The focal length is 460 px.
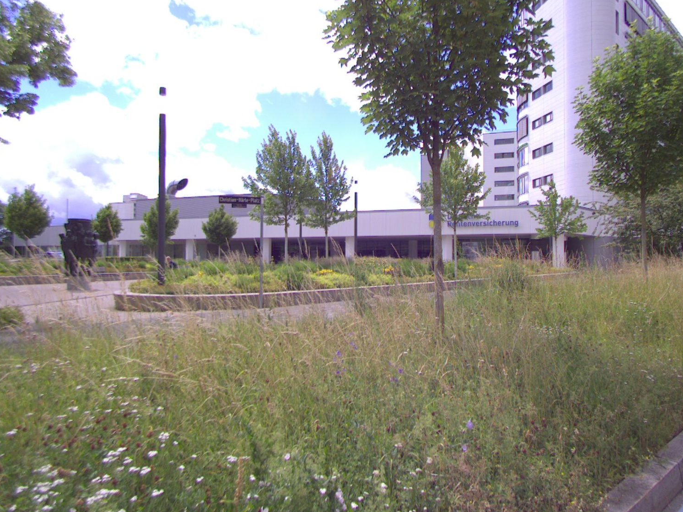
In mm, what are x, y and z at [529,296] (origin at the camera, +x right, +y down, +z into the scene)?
(3301, 679, 7951)

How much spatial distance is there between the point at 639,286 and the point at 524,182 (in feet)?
166

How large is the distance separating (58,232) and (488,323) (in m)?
22.7

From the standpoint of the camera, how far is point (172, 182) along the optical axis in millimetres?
65924

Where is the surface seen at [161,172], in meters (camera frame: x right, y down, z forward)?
(-5.30, -2.35, 13.58)

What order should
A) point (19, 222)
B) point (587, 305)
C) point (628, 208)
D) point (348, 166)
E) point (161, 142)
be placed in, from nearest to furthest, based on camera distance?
point (587, 305) → point (161, 142) → point (628, 208) → point (348, 166) → point (19, 222)

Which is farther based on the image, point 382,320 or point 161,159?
point 161,159

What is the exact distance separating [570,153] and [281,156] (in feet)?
121

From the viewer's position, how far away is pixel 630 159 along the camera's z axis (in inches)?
432

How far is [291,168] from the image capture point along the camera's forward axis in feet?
67.9

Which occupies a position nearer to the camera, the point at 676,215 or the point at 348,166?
the point at 676,215

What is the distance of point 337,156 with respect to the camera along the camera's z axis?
22751 mm

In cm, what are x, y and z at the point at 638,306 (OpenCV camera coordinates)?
(445, 73, 673)

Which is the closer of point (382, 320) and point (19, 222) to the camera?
point (382, 320)

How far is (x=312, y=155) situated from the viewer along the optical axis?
75.6 ft

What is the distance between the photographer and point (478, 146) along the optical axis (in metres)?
5.73

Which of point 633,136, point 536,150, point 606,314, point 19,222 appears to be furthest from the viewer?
point 536,150

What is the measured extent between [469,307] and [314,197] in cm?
1705

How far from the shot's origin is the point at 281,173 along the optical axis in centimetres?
1990

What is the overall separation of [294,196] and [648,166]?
13556mm

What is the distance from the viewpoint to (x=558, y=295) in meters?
8.12

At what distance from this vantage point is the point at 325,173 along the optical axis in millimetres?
23359

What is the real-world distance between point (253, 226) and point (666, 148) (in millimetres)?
42674
